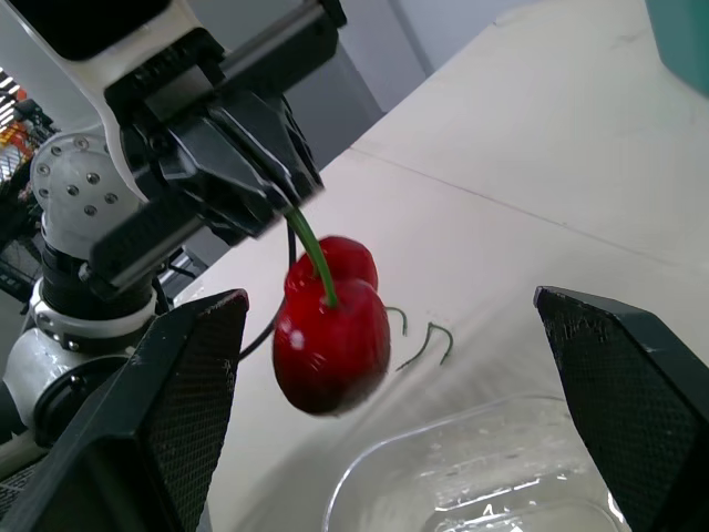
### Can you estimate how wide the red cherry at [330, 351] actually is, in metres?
0.028 m.

